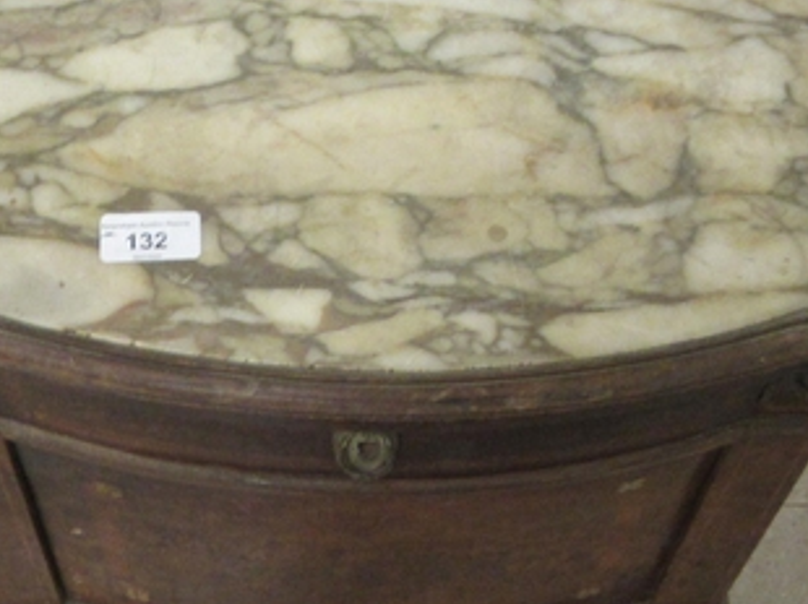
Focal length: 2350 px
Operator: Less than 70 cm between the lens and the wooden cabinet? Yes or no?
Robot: no
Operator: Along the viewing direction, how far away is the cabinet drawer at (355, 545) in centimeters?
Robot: 106.7 cm
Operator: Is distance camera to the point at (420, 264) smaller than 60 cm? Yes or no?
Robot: no
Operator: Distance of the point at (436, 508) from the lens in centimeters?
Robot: 104.2 cm
